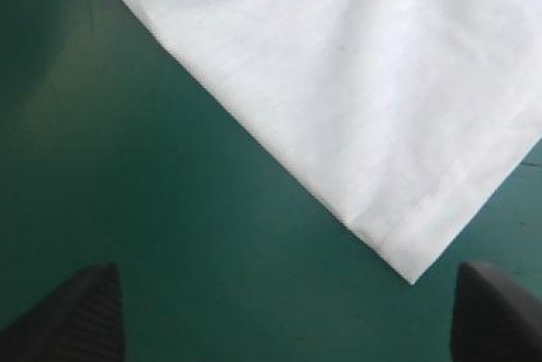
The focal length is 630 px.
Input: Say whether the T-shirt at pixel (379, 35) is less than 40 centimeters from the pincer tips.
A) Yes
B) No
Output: A
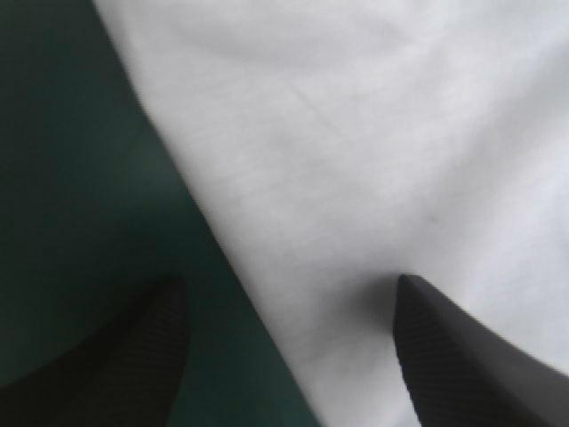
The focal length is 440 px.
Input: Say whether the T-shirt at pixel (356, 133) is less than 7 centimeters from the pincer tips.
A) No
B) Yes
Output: B
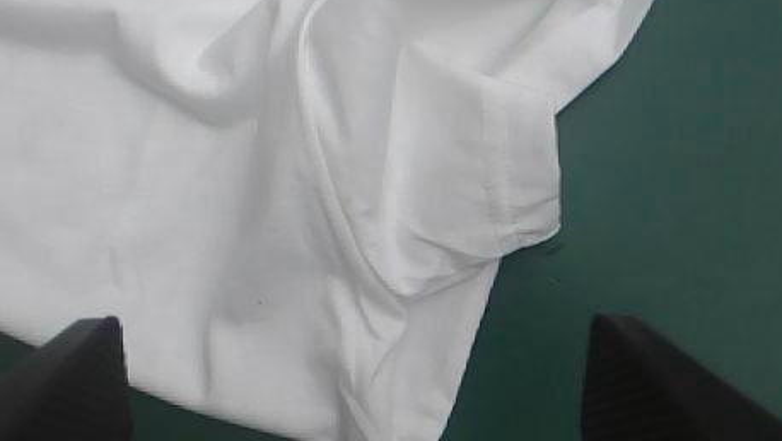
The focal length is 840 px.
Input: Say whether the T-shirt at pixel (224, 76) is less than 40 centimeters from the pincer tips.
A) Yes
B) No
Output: A
